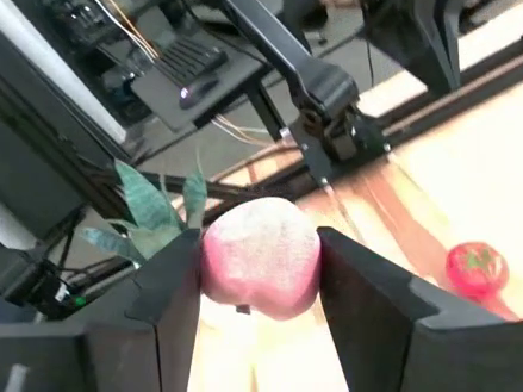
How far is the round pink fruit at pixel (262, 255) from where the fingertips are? 0.016 metres.
